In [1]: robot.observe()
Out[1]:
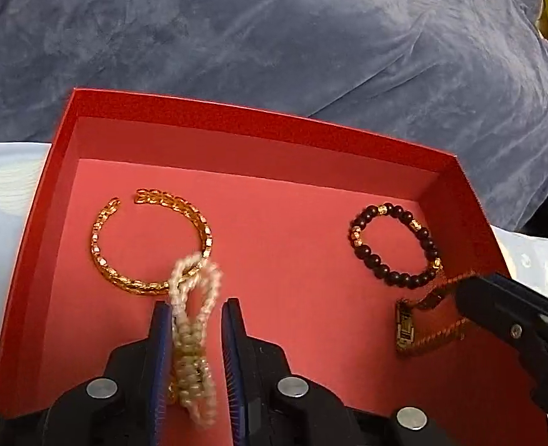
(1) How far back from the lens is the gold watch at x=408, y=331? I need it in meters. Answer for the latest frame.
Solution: 0.204
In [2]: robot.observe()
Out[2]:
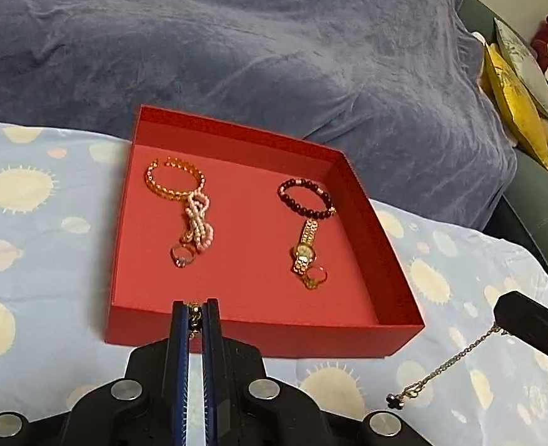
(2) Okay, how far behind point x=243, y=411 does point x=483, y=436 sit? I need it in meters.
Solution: 0.222
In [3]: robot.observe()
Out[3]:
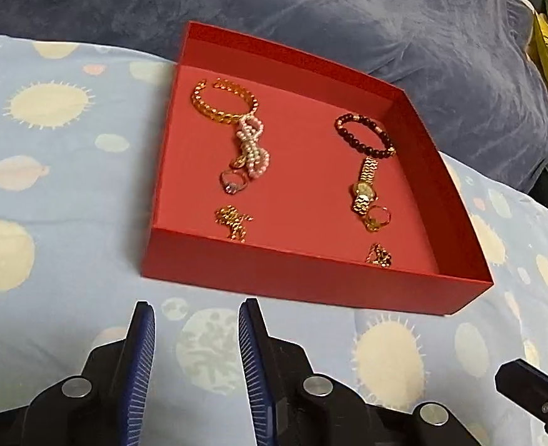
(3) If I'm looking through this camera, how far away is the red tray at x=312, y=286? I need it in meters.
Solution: 0.223
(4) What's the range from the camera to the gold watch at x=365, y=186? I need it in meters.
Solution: 0.328
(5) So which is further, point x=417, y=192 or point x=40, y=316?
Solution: point x=417, y=192
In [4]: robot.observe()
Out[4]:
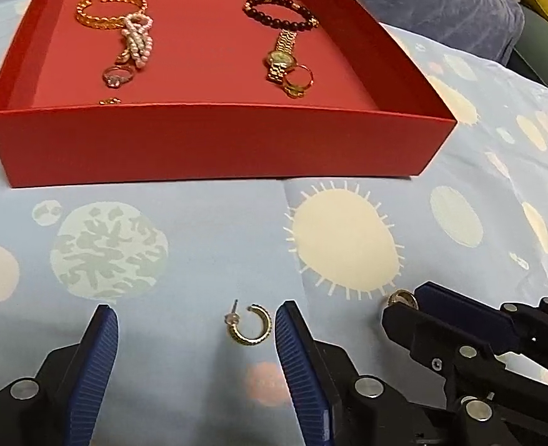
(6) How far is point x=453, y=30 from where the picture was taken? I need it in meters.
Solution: 0.865
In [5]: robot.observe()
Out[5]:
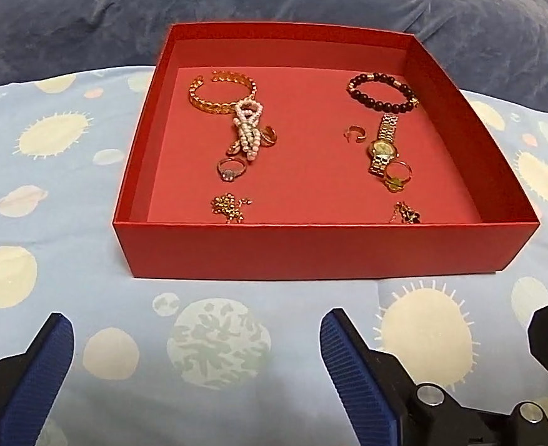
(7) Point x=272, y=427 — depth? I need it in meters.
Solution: 0.165
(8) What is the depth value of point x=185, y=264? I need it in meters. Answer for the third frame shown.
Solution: 0.197
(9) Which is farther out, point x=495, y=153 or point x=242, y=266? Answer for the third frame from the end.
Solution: point x=495, y=153
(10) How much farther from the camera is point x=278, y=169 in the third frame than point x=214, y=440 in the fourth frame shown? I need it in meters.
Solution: 0.179
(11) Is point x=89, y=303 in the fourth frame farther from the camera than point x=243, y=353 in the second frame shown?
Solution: yes
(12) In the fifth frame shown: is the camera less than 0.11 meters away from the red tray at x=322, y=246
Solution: no
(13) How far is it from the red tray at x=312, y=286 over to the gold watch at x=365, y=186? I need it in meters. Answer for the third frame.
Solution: 0.137
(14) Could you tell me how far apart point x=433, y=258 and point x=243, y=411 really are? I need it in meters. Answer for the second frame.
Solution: 0.458
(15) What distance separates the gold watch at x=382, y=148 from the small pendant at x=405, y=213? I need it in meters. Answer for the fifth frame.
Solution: 0.059
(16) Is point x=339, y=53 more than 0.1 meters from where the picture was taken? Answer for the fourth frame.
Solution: yes
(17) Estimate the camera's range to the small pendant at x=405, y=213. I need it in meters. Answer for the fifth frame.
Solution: 0.253
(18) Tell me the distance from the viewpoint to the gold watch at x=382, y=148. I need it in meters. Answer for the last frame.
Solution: 0.285
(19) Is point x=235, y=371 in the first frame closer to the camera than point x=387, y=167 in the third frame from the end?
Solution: yes
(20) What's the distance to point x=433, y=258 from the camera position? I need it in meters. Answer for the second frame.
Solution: 0.481
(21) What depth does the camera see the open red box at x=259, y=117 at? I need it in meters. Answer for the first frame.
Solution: 0.196
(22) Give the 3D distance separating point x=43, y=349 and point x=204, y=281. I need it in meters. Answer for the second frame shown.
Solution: 0.136
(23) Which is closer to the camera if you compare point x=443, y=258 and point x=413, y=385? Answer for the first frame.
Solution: point x=413, y=385
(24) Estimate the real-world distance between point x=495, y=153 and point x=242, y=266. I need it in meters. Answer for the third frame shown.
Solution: 1.040
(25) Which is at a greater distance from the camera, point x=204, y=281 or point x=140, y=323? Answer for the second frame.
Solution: point x=204, y=281
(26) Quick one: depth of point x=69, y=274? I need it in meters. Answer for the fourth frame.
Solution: 0.144
